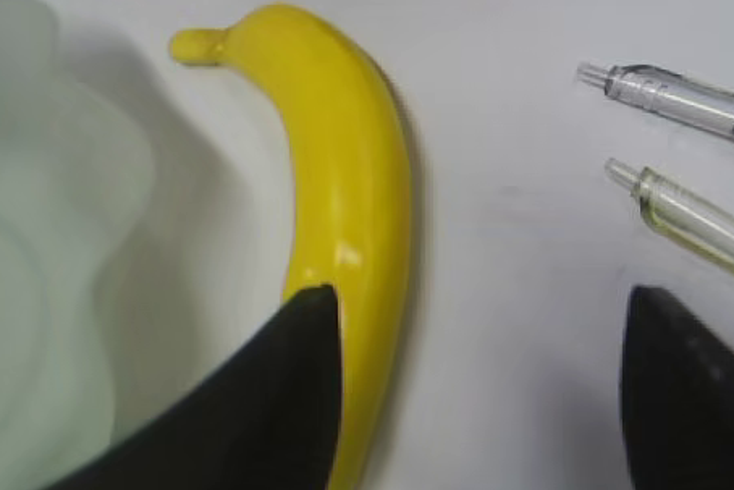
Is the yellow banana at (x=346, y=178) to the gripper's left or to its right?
left
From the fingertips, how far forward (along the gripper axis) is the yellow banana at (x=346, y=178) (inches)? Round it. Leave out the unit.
4
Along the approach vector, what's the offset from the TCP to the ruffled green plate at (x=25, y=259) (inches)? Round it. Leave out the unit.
5
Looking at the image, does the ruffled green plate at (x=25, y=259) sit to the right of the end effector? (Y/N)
N.
